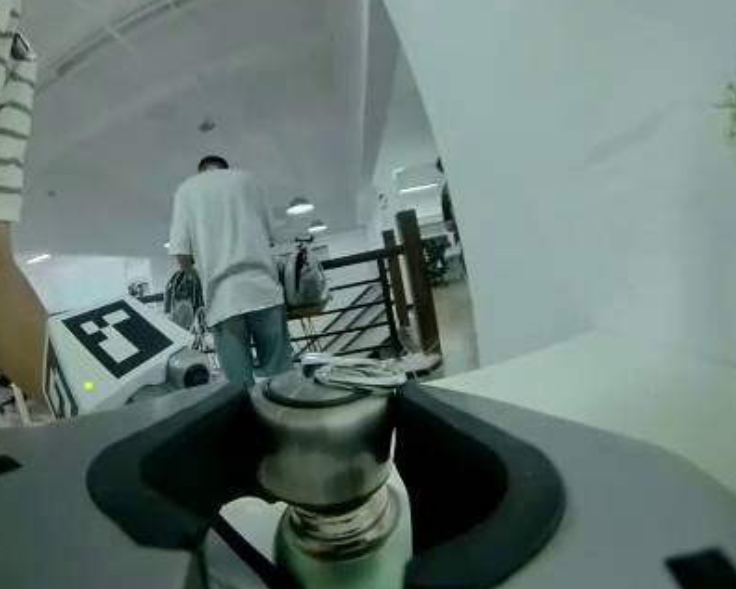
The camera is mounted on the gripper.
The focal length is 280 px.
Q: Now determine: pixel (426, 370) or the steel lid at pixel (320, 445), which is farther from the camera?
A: Pixel (426, 370)
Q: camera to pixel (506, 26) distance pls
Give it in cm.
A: 39.3 cm
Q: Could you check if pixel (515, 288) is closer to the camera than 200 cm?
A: Yes
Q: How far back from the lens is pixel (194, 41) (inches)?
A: 69.5 in
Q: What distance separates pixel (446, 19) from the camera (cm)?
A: 56.1 cm
